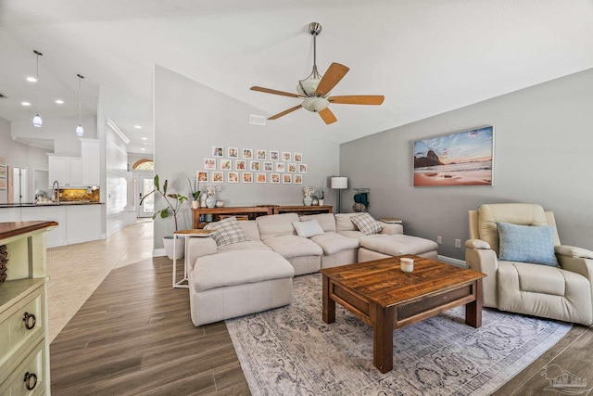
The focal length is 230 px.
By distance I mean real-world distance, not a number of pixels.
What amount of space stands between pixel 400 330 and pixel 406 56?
3.00 metres

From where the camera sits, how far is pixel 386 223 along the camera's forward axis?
4172mm

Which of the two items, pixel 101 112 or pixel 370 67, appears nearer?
pixel 370 67

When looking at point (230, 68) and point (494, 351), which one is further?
point (230, 68)

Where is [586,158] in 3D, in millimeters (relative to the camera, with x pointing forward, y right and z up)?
(2498, 3191, 439)

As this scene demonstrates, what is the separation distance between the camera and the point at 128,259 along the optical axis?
160 inches

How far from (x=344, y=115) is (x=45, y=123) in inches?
322

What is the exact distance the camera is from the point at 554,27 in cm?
212

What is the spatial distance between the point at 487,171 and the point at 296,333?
3.38 m

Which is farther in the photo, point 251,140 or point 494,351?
point 251,140

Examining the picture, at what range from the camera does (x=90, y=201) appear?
5.98m

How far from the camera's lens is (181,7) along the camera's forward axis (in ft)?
8.51

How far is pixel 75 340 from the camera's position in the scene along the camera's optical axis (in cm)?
182

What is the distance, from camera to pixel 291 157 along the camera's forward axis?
544 cm

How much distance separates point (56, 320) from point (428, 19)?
4586mm

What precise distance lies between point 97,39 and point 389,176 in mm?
5489

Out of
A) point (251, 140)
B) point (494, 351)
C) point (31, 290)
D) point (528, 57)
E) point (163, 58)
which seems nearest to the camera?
point (31, 290)

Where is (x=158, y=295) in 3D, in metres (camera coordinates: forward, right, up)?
(2.65, -1.61, -1.14)

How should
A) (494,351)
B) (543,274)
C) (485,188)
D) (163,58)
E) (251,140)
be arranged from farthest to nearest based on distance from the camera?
(251,140) → (163,58) → (485,188) → (543,274) → (494,351)

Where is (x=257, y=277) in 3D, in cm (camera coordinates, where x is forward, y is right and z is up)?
(219, -38, -77)

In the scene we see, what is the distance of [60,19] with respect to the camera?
2965 millimetres

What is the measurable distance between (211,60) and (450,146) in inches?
160

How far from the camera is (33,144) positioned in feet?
22.5
